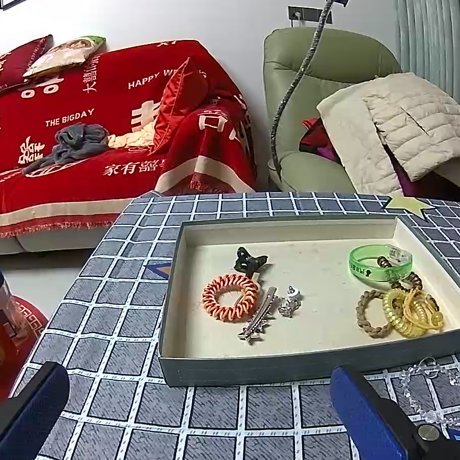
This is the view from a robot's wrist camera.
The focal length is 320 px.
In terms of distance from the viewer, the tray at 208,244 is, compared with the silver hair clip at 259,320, farther.
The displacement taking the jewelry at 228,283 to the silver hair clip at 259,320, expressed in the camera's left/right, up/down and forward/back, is 2.4 cm to the right, 3.2 cm down and 4.0 cm back.
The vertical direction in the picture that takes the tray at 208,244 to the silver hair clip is down.
